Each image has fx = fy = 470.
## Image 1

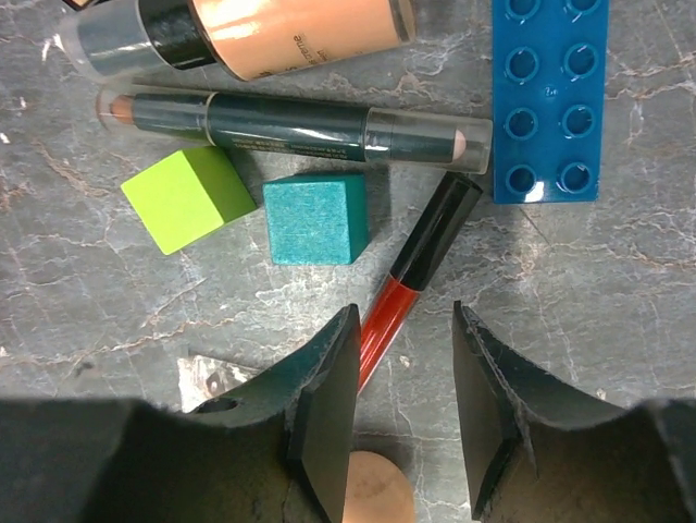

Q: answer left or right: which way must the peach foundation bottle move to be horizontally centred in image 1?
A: right
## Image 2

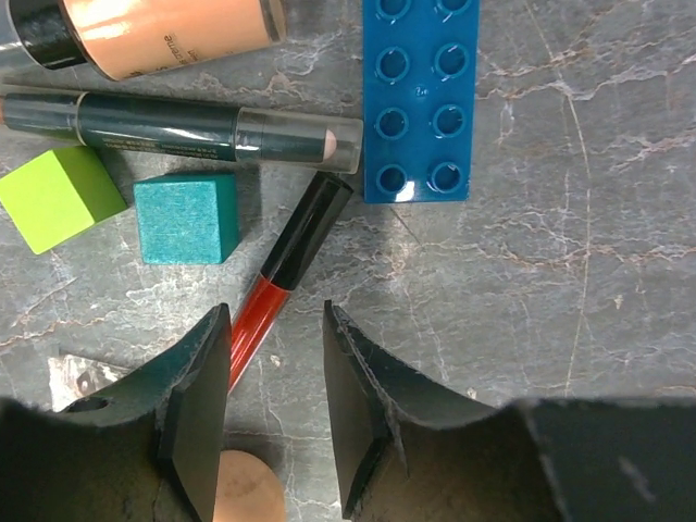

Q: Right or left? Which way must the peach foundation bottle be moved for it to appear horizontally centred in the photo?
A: right
